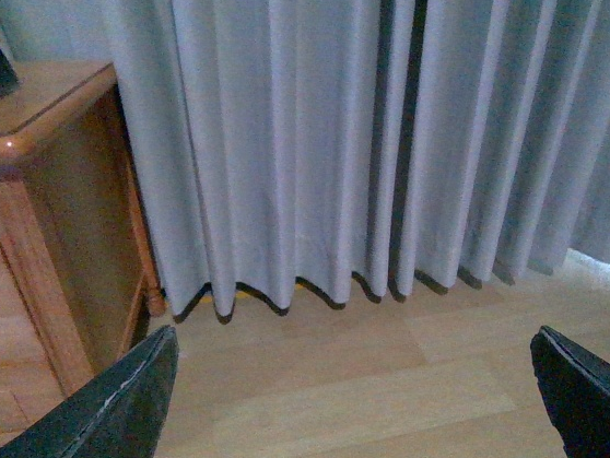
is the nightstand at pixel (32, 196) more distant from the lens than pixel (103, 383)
yes
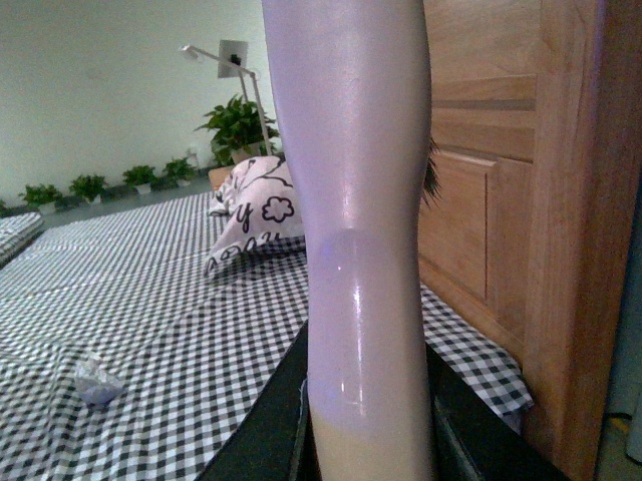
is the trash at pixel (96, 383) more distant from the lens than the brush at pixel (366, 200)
yes
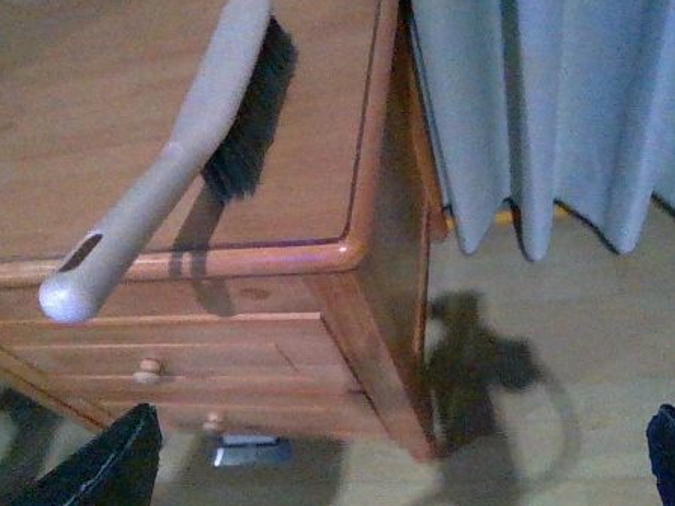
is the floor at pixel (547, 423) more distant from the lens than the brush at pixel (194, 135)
yes
